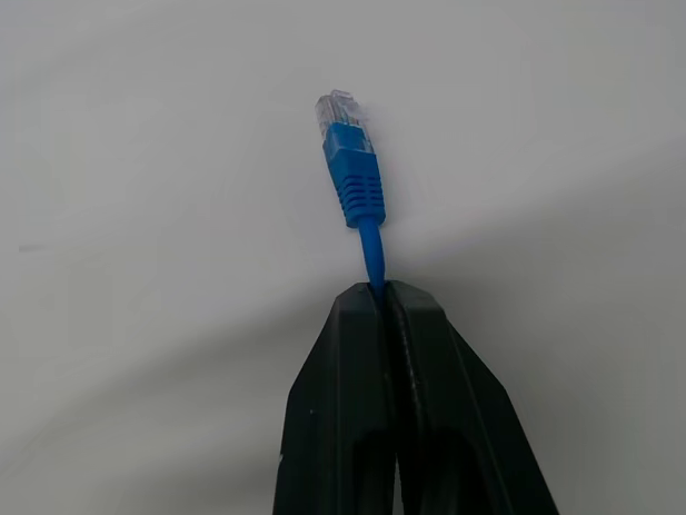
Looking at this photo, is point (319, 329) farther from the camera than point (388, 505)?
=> Yes.
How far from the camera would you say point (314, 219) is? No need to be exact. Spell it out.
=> Eleven centimetres.
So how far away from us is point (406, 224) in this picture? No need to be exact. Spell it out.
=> Eleven centimetres.
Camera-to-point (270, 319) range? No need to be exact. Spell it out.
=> Ten centimetres.
